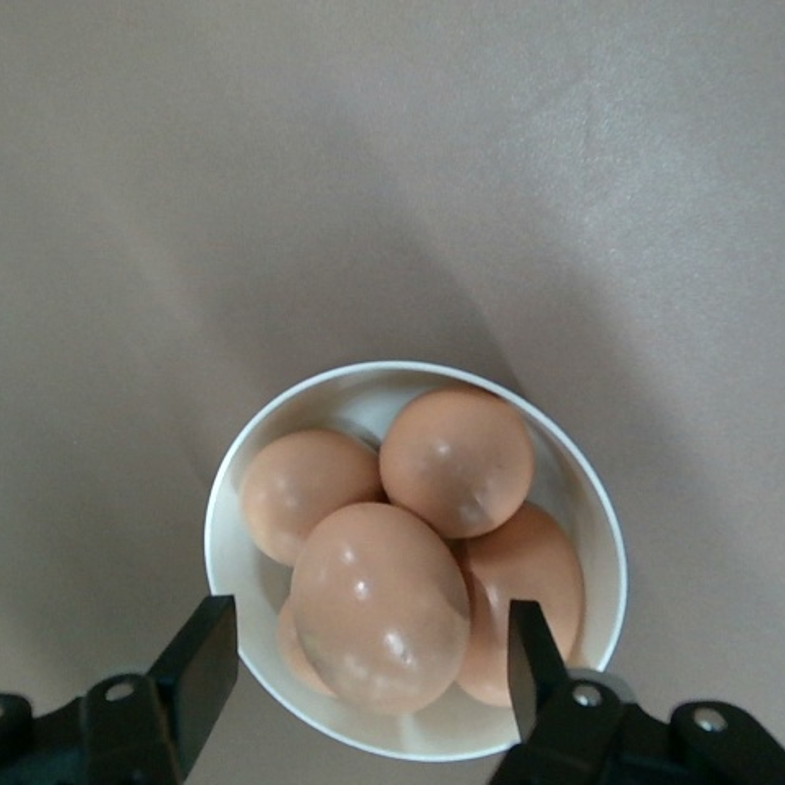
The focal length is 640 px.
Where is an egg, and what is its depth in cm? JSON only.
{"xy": [455, 448], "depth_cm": 15.9}
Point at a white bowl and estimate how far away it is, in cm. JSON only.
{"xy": [357, 399], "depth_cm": 18.8}
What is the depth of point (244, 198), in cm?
20.6
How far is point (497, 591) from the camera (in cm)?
17.1
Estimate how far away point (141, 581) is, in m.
0.244
